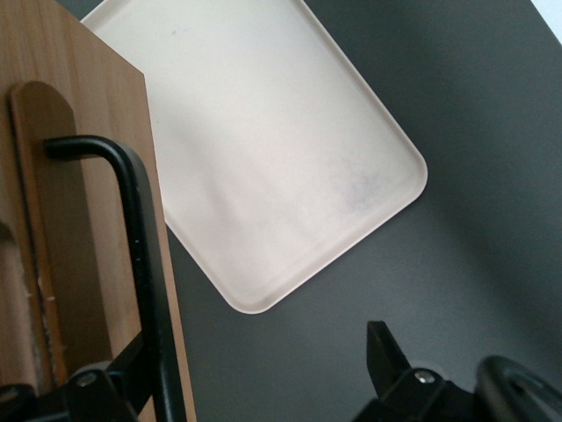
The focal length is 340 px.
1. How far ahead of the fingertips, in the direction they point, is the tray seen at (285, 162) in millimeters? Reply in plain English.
In the pointing direction, the distance still to close between the jaws and the tray seen at (285, 162) is 235 mm.
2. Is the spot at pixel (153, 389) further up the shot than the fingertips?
No.
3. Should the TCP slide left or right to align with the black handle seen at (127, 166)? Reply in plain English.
For alignment with the black handle seen at (127, 166), the direction of travel is left.
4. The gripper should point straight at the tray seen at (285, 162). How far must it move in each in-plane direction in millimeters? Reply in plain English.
Getting the TCP in line with the tray seen at (285, 162) takes 9 mm to the right and 78 mm up.
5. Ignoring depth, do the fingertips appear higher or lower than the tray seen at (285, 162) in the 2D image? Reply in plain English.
In the 2D image, the fingertips appear lower than the tray seen at (285, 162).
